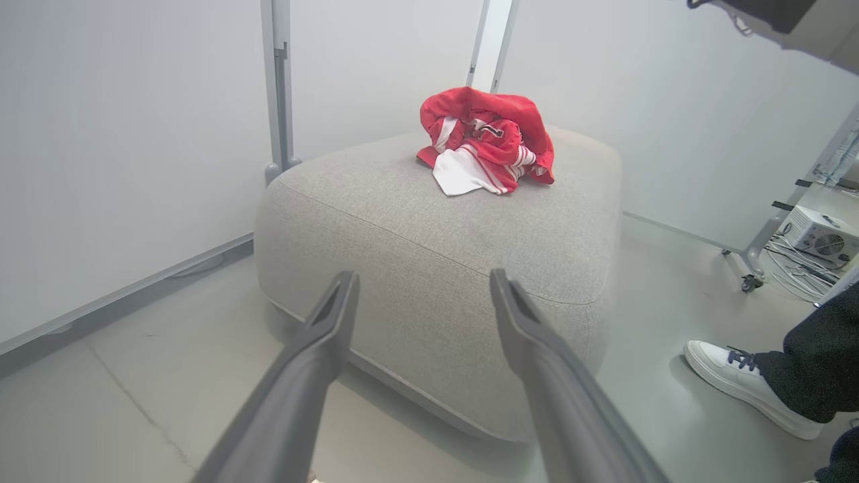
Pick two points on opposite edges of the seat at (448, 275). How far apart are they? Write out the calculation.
Real size ≈ 56.1 cm
Endpoints: (254, 258), (614, 291)
Size in pixels = √((614 - 254)² + (291 - 258)²) = 362 px
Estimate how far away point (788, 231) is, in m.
1.670
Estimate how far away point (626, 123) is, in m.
1.279
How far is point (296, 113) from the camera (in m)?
0.826
